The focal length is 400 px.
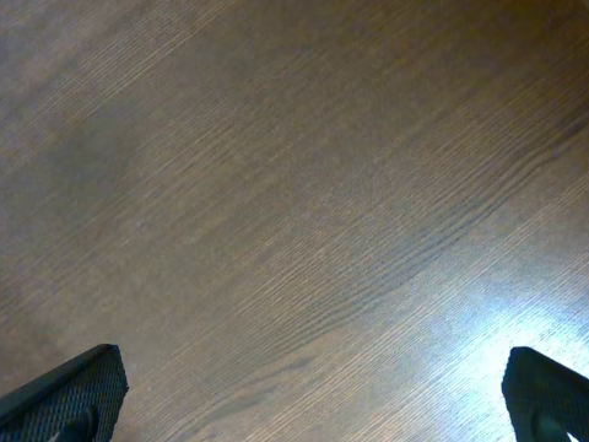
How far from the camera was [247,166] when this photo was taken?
1.089 feet

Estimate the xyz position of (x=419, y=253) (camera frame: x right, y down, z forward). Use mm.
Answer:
(102, 27, 322)

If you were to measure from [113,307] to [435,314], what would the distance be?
26.1 cm

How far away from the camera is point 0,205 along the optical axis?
33.7cm

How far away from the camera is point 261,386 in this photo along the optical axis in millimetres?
320

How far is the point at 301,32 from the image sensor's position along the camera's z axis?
337 mm

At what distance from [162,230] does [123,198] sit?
1.67 inches

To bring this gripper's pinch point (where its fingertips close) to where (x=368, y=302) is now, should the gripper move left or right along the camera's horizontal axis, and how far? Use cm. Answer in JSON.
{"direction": "right", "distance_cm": 5.7}

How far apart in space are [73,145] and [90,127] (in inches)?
0.82

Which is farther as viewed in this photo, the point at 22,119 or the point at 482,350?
the point at 22,119

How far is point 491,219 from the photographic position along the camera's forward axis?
322mm

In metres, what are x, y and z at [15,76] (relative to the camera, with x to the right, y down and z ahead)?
(-0.237, -0.122, 0.343)

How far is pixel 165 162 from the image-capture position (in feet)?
1.097

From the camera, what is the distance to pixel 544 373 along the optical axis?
0.077 meters

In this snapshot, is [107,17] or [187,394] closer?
[187,394]

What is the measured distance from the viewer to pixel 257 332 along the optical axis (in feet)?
1.059

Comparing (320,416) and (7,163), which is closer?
(320,416)

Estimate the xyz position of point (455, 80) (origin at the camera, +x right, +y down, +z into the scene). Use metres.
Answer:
(0.137, -0.119, 0.330)

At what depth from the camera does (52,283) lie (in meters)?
0.331

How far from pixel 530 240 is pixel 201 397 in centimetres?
29.7

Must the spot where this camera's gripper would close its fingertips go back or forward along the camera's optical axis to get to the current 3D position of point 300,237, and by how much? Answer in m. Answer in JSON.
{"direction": "forward", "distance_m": 0.232}

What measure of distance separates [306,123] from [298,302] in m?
0.148

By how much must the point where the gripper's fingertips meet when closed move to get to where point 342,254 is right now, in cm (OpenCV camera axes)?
(3.7, -0.7, 23.0)

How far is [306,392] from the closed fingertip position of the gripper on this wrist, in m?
0.246

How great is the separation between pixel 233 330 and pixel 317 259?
0.290 ft
